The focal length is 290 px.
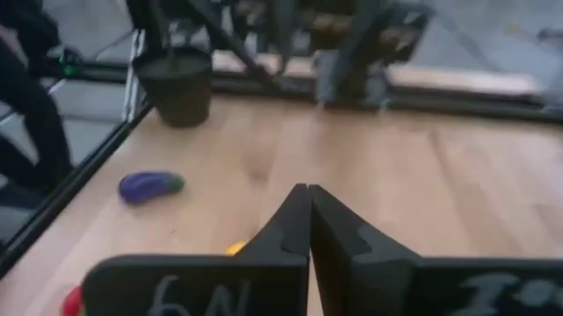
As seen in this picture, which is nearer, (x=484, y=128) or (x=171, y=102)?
(x=171, y=102)

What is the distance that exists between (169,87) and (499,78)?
0.650m

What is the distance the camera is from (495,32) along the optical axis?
3244 millimetres

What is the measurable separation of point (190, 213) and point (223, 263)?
0.323 metres

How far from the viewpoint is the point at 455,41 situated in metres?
3.072

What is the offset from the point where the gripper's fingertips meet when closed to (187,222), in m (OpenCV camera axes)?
(-0.117, 0.058, 0.218)

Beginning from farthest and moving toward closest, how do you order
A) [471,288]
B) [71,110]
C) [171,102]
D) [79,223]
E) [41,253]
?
[71,110], [171,102], [79,223], [41,253], [471,288]

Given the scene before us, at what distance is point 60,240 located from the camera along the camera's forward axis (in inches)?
12.05

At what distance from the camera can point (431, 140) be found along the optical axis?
453mm

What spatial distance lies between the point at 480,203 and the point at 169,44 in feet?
1.583

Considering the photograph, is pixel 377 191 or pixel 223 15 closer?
pixel 377 191

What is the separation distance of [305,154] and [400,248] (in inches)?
14.14

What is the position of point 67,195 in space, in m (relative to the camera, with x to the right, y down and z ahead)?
(-0.264, 0.048, 0.349)

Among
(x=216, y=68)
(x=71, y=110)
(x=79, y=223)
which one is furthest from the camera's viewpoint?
(x=71, y=110)

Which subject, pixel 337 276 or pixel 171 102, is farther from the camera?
pixel 171 102

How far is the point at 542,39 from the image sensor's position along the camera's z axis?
3062 mm

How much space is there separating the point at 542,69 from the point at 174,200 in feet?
11.313

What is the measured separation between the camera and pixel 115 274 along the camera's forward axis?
3.6 cm

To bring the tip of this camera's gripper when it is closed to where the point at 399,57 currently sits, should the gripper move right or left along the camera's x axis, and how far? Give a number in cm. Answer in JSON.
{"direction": "right", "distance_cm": 10.9}

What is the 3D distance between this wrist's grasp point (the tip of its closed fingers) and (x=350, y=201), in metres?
0.262

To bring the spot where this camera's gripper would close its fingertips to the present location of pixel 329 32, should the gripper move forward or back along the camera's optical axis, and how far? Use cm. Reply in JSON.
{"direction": "forward", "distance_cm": 16.8}

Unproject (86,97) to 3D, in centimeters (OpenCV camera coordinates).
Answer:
(-142.8, -43.1, 208.2)

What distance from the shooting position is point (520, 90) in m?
0.549

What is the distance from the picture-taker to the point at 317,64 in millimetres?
603

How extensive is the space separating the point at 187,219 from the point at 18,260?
0.171 meters

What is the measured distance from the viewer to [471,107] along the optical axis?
0.501 meters

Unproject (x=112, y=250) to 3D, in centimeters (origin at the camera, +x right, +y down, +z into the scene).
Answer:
(-17.8, 10.0, 29.9)
